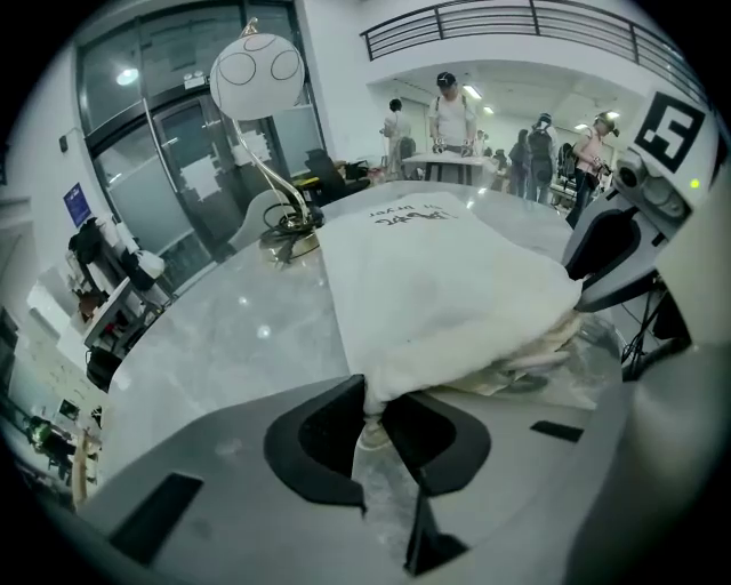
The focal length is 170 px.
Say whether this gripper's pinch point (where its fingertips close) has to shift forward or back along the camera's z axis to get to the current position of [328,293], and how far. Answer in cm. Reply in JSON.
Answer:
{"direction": "forward", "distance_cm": 9.8}

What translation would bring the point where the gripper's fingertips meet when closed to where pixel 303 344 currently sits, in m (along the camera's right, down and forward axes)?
(-0.074, -0.002, 0.051)

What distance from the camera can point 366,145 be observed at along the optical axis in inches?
111.33

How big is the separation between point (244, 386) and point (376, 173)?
329.5 cm

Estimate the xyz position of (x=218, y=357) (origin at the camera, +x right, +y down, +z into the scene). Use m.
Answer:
(-0.180, 0.077, 0.159)

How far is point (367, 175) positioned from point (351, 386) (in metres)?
3.12

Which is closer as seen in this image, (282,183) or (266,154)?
(282,183)

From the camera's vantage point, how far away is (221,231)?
204.4cm

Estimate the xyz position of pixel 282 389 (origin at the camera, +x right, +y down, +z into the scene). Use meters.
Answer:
(-0.076, 0.085, 0.130)

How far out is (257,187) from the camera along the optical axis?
216.8 centimetres

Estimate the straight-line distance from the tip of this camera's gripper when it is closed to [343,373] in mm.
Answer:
41

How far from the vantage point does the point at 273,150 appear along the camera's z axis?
6.739 feet

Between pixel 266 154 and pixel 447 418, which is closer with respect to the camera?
pixel 447 418

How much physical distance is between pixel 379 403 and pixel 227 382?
16.3 centimetres

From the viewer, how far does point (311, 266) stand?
0.850 feet

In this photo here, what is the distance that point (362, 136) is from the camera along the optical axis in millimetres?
2677

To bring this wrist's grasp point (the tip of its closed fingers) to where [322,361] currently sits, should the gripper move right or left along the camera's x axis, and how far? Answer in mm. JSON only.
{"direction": "left", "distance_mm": 50}

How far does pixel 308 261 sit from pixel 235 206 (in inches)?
114.22

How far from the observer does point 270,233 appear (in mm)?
309

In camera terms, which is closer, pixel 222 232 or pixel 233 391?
pixel 233 391

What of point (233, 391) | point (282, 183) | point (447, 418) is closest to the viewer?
point (447, 418)

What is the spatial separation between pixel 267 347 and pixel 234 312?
0.337ft

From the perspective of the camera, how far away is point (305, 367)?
0.14 metres

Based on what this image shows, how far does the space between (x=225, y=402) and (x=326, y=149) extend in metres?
3.75

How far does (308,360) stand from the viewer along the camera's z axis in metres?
0.15

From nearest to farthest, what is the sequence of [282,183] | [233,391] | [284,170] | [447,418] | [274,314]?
[447,418] < [233,391] < [274,314] < [282,183] < [284,170]

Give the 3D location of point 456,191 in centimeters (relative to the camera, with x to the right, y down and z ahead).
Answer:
(27.1, -31.9, 46.8)
